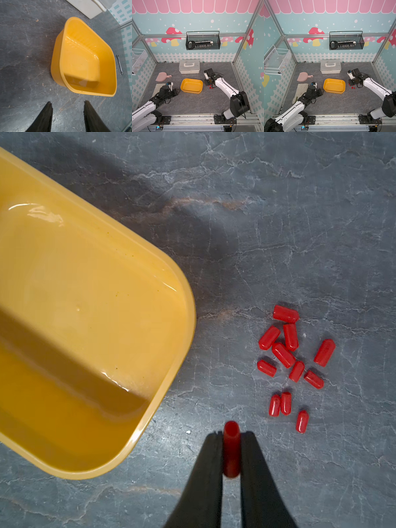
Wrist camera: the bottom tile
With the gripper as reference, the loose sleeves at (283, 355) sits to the right.
